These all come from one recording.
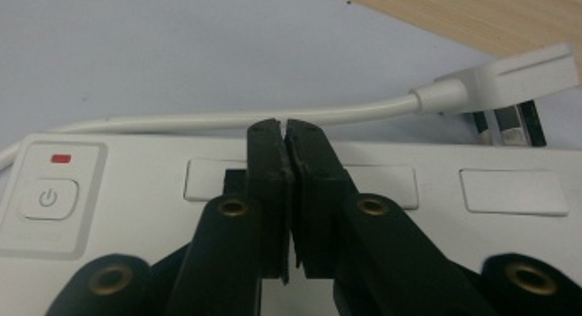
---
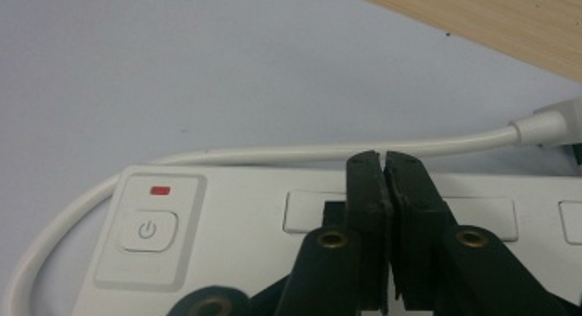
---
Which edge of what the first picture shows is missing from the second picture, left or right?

right

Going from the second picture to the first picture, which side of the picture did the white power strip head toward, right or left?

left

